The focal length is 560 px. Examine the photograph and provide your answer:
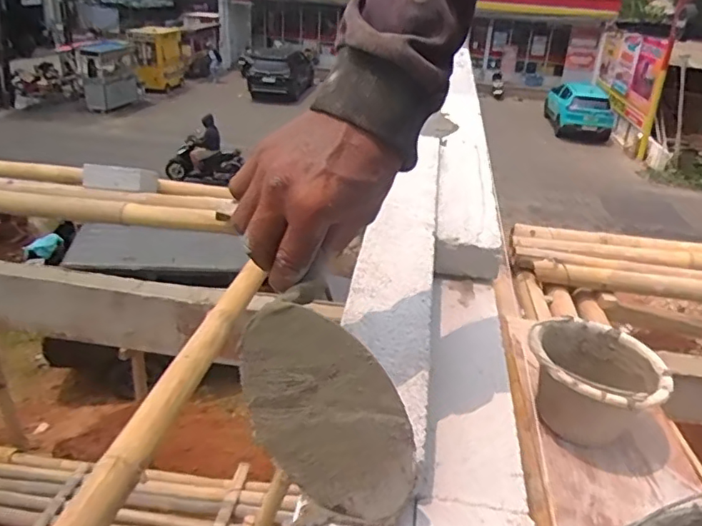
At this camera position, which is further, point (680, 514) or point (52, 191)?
point (52, 191)

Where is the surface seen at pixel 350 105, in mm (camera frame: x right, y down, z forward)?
(0, -96, 333)

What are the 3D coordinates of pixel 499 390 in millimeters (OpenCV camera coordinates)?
(123, 105, 461)

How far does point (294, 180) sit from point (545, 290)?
1.407 m

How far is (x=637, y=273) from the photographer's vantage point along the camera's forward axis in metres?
1.589

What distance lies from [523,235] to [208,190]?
1055 millimetres

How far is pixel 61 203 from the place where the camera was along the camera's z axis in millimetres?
1848

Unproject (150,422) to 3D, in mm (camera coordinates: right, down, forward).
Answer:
(-359, 284, 1033)

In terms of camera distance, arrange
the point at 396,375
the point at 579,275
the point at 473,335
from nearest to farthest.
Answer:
the point at 396,375
the point at 473,335
the point at 579,275

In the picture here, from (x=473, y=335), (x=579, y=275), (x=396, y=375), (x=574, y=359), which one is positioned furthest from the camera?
(x=579, y=275)

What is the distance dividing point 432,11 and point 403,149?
0.084 meters

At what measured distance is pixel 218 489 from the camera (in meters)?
2.682

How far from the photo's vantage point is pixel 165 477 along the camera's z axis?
2.673 meters

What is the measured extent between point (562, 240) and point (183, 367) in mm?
1209

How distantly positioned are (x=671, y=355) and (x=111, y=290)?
8.022 ft

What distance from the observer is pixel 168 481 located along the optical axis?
8.704ft

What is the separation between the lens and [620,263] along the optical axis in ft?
5.374

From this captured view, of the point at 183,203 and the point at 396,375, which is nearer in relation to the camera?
the point at 396,375

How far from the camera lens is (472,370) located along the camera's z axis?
0.489 meters

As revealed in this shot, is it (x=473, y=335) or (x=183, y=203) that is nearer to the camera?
(x=473, y=335)

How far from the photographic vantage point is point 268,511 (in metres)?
2.151

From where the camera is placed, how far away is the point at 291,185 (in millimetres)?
325

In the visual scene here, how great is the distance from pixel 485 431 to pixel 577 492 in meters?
0.688
